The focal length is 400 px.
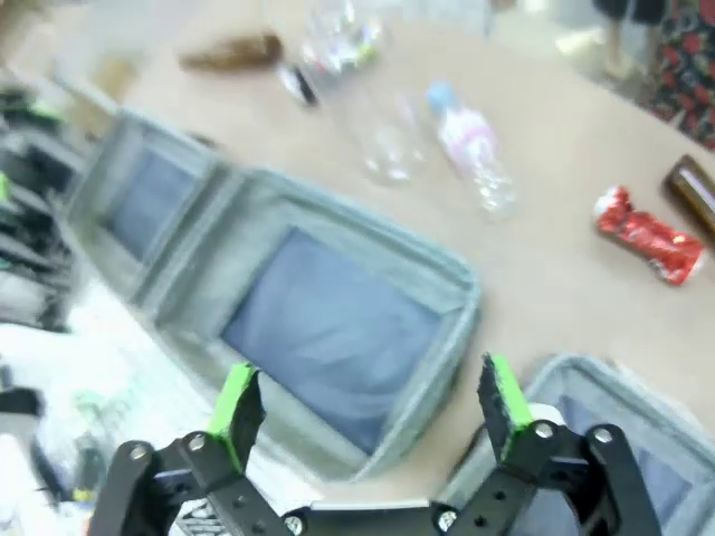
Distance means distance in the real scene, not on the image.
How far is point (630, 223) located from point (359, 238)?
0.292 m

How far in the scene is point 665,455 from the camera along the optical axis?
0.296 meters

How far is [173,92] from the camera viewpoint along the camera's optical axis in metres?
0.655

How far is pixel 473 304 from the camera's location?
316 mm

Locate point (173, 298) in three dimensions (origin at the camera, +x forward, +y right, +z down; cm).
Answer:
(42.4, -20.8, 2.5)

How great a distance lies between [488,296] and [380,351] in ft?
0.418

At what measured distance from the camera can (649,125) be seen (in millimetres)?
385

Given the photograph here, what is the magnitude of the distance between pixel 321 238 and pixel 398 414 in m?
0.216

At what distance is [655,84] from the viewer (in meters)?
0.789

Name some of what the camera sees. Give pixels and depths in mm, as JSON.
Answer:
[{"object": "red can", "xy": [650, 237], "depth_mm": 327}]

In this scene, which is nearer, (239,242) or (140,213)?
(239,242)

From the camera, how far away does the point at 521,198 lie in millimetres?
419

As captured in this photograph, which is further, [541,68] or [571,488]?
[541,68]

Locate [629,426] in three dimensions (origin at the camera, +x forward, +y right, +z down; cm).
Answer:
(31.8, 26.7, 14.8)

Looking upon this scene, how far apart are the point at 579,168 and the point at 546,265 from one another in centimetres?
12.5

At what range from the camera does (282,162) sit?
0.529 metres

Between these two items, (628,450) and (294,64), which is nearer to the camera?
(628,450)

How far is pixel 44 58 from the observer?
48.59 inches
